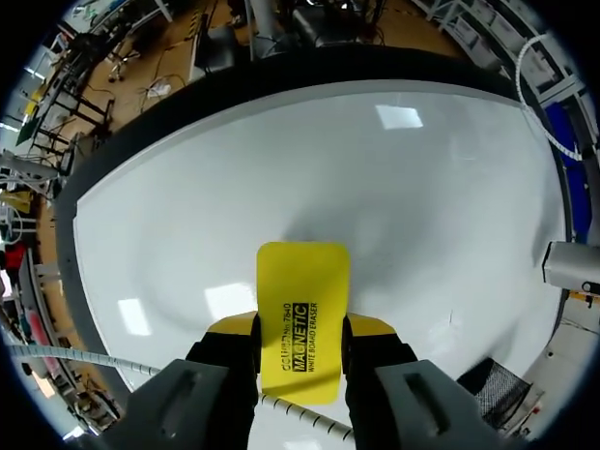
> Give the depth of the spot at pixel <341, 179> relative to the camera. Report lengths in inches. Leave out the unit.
5.9
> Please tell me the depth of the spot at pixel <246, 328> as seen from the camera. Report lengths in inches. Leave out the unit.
3.2
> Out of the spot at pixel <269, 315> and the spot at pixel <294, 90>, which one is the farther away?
spot at pixel <294, 90>
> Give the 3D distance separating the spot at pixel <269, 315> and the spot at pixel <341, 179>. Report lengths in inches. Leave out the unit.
4.3
